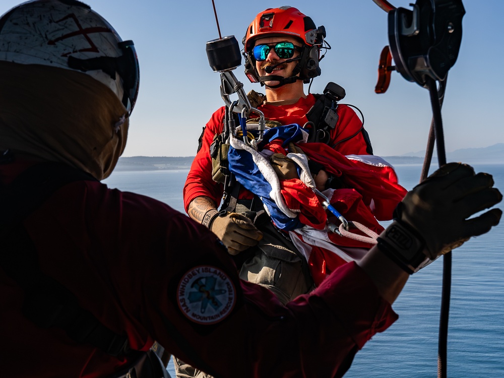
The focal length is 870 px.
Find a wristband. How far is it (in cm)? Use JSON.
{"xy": [403, 247], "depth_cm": 149.8}
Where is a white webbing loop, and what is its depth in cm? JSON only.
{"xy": [360, 237], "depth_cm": 229.5}
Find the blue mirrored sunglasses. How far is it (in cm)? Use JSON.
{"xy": [278, 49], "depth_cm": 269.1}
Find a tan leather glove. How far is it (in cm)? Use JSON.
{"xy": [441, 215], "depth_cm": 150.3}
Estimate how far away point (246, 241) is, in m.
2.460
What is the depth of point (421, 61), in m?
1.551
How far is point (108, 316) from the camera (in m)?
1.491
